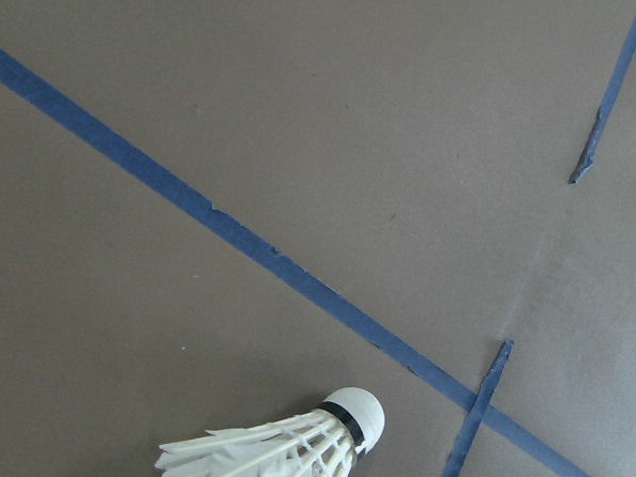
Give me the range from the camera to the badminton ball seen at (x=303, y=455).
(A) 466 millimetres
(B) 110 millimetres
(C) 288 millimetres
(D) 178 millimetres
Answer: (D)
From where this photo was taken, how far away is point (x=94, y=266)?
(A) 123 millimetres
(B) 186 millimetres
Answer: (B)
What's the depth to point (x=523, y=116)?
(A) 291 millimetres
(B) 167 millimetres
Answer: (A)
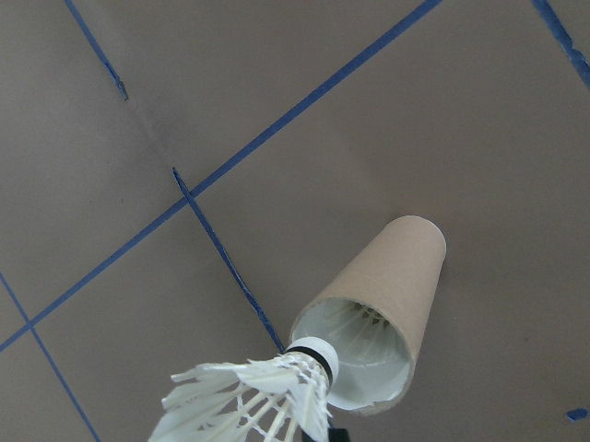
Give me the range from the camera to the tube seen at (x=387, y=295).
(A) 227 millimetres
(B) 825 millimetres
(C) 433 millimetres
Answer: (A)
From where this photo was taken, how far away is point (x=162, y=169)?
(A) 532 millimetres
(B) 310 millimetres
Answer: (A)
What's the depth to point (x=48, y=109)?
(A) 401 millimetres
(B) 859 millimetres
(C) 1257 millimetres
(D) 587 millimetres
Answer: (D)
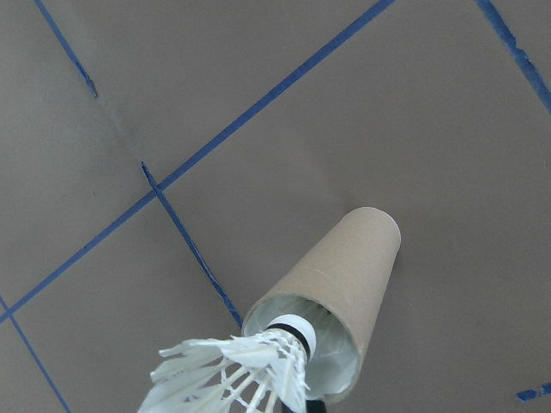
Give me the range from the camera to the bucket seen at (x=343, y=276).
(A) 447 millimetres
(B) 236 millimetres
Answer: (B)
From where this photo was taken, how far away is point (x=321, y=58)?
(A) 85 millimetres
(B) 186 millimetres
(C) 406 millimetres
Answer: (C)
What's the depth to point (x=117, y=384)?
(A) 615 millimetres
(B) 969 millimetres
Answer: (A)
